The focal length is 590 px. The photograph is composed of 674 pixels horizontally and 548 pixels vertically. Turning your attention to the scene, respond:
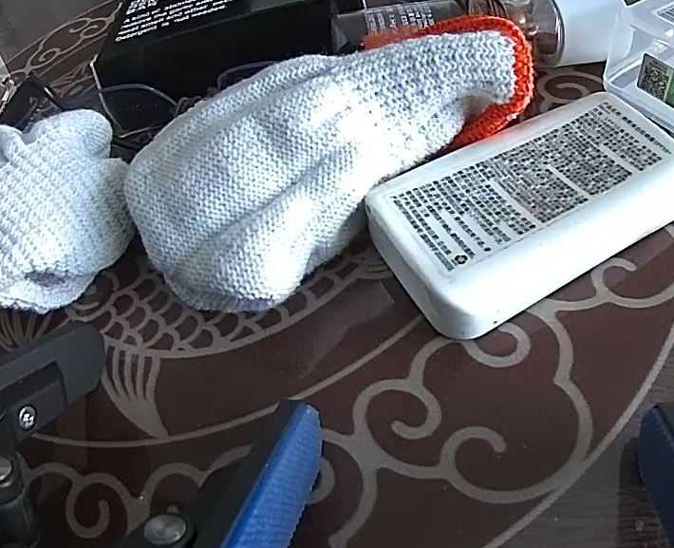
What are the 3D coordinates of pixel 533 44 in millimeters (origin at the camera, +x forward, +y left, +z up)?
(202, -72, 88)

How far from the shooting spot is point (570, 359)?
13.0 centimetres

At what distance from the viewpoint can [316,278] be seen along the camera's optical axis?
16.1 cm

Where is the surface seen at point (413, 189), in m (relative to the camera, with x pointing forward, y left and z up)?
(0.163, -0.021, 0.024)

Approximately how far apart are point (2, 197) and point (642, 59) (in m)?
0.227

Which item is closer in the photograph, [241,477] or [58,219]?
[241,477]

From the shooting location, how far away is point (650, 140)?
15.6cm

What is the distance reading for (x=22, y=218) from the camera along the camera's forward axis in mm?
160

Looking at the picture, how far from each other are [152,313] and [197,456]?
0.048 metres

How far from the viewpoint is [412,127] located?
163mm

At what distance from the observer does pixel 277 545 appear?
0.324 feet

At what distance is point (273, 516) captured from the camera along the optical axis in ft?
0.322

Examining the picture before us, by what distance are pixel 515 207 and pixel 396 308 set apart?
4.2cm

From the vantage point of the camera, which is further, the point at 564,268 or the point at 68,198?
the point at 68,198

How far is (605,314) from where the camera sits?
13.5 cm

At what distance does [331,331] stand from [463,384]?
3.6 cm

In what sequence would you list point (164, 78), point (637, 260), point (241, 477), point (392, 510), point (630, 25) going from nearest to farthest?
point (241, 477) → point (392, 510) → point (637, 260) → point (630, 25) → point (164, 78)

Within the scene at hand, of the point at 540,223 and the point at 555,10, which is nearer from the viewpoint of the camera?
the point at 540,223

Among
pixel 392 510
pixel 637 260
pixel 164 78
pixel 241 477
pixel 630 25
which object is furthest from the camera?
pixel 164 78

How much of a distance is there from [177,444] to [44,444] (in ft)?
0.143

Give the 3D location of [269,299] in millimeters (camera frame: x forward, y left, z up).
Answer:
(151, 18, -7)

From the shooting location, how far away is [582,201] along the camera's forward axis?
0.148m

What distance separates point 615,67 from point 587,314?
4.56 inches
